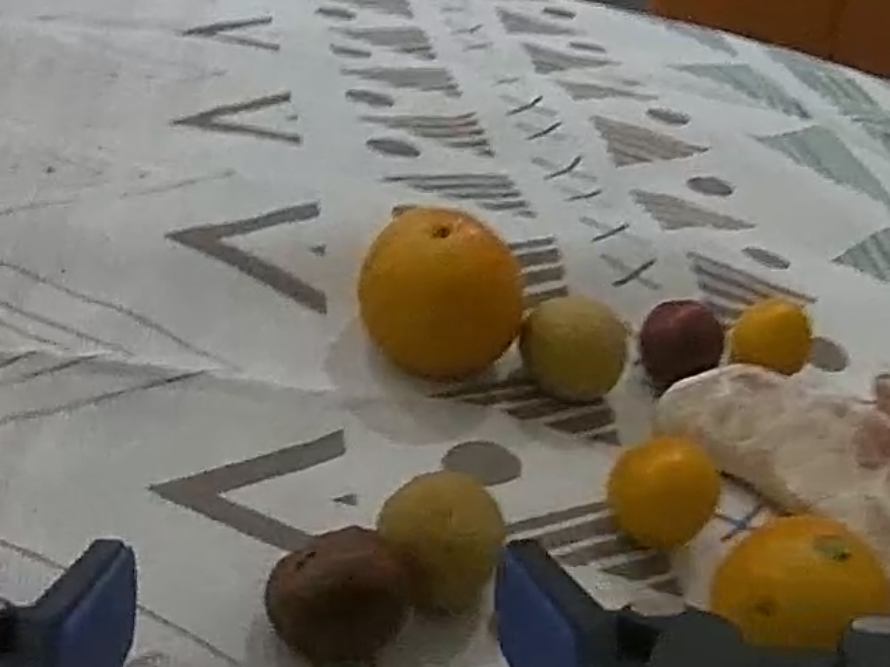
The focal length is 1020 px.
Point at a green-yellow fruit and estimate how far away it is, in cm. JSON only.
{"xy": [444, 540], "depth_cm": 18.7}
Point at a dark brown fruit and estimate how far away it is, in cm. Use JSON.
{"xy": [337, 595], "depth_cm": 17.3}
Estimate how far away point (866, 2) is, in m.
0.801
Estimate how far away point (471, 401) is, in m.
0.248
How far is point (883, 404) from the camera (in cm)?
24.0
